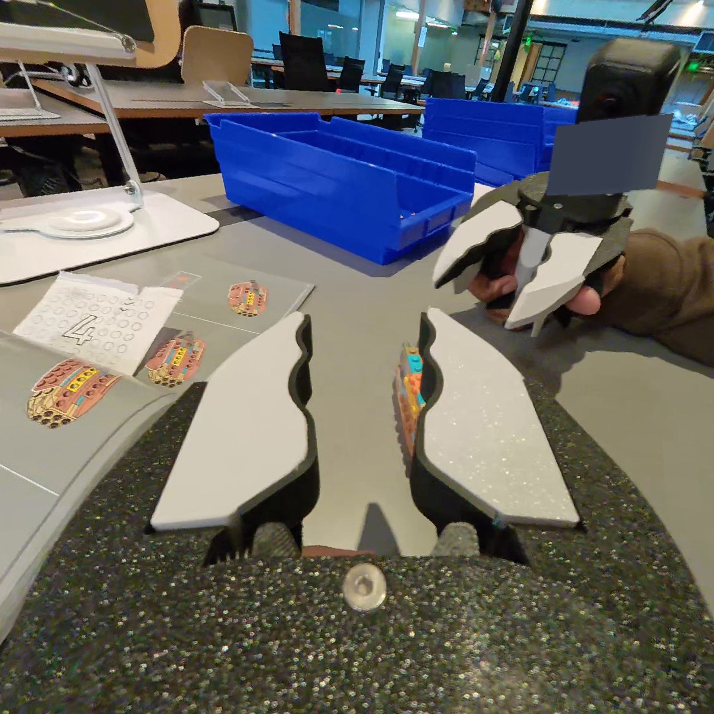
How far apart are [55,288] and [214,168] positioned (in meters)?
2.10

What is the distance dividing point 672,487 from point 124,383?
0.32 meters

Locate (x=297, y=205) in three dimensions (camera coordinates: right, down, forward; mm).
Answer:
(-69, -183, 425)

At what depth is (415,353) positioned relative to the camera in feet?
0.75

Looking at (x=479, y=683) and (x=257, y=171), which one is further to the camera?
(x=257, y=171)

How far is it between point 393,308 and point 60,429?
0.25 m

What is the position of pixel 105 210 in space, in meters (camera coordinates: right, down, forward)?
(-0.278, -0.165, 0.404)

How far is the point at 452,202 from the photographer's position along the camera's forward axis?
1.443 feet

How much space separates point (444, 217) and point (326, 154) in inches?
6.41

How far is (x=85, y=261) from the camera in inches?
13.07

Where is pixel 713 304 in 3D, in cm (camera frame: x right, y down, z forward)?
(30.4, -4.6, 29.3)

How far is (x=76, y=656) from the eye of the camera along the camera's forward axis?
0.164ft

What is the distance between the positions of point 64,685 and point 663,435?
0.32 metres

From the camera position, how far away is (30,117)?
3.983 feet

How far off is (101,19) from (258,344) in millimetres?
463

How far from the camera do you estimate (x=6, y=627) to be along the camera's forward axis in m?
0.13

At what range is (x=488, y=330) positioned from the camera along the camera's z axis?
1.069 feet

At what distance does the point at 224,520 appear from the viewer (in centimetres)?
6.4

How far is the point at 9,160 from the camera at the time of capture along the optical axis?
1215 mm
